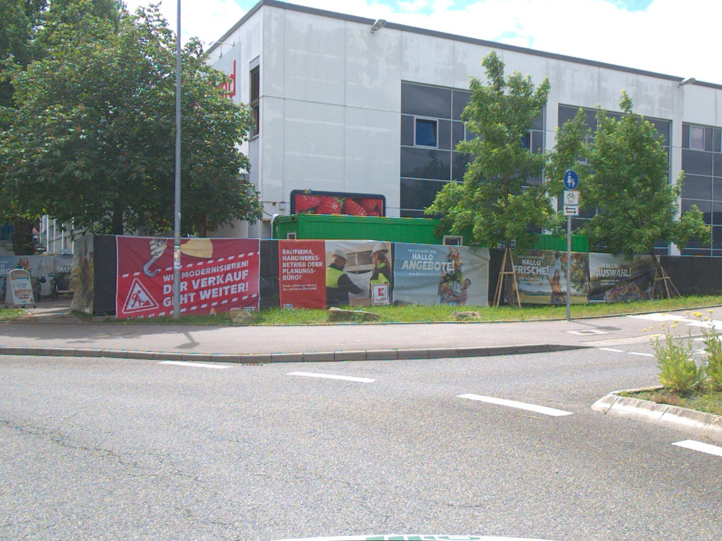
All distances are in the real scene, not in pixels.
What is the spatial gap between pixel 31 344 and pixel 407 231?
12.1 m

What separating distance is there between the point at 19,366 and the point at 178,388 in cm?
394

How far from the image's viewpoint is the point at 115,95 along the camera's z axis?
58.1 ft

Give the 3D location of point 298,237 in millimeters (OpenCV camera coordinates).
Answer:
(-1833, -933, 21434)

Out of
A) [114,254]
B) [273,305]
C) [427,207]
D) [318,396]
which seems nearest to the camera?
[318,396]

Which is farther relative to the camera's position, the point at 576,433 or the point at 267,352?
the point at 267,352

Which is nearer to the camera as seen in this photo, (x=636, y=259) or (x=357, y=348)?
(x=357, y=348)

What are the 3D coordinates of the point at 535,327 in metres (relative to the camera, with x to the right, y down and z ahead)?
(3.63, 1.14, 15.01)

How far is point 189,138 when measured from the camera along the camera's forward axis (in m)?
18.0

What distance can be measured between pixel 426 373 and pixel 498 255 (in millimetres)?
13165

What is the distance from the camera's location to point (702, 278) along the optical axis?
27.2 metres

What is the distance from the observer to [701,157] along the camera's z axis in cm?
3627

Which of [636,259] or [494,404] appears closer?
[494,404]

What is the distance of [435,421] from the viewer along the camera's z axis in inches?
278

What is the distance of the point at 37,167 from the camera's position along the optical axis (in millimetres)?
16376

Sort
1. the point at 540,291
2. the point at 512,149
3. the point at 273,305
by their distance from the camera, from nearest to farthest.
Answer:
the point at 273,305 < the point at 512,149 < the point at 540,291

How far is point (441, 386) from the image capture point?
9265 millimetres

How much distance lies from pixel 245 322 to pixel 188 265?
274cm

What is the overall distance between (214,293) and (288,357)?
7.47m

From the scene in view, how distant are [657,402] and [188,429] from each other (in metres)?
4.56

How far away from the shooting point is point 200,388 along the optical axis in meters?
9.43

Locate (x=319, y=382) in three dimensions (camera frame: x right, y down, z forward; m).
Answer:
(-0.54, 1.41, 9.66)

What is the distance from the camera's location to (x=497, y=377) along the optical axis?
32.3 feet
